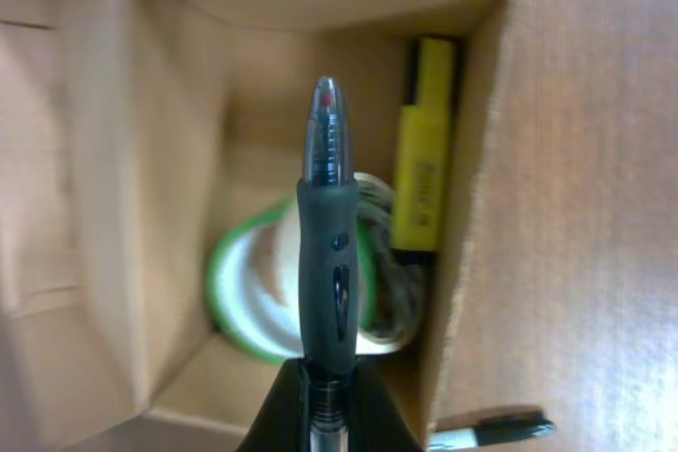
- est. length of the yellow highlighter located at column 428, row 105: 11.2 centimeters.
- the yellow highlighter located at column 428, row 105 breadth: 2.6 centimeters.
- depth of the yellow highlighter located at column 428, row 105: 21.2 centimeters.
